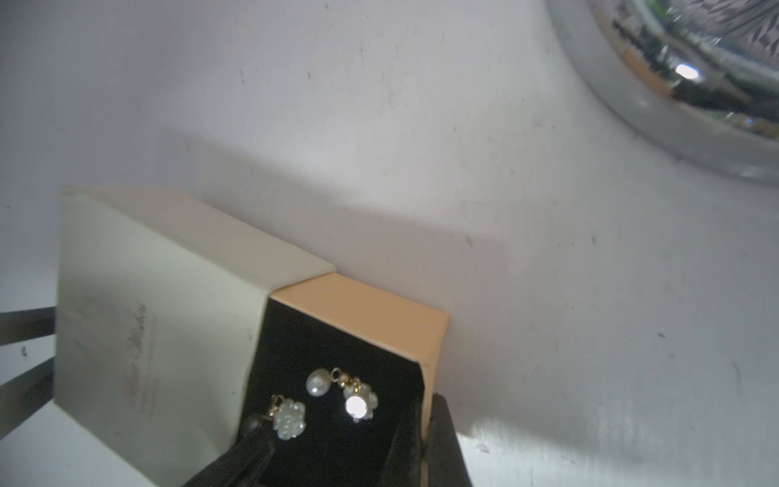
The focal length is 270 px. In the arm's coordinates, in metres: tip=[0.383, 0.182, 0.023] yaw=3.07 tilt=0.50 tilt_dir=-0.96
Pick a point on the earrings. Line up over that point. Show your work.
Earrings: pixel (356, 404)
Spot straight below the gripper: (420, 387)
Offset right in the picture ≈ -0.017 m
Offset up in the picture ≈ 0.002 m
Picture right, in the arm's axes = (cos(yaw), sin(yaw)) = (cos(3.07), sin(3.07)) = (-0.997, 0.072)
Picture up, in the arm's axes = (-sin(yaw), cos(yaw)) = (-0.072, -0.997)
Move = offset right × picture right + offset up × picture up = -0.017 × (-0.997, 0.072) + 0.002 × (-0.072, -0.997) = (0.017, -0.003) m
New position = tip + move = (0.383, 0.182) + (0.017, -0.003) = (0.400, 0.179) m
Length of the move = √(0.017² + (-0.003)²) = 0.017 m
Already lined up (within 0.02 m)? 0.017 < 0.02, so yes
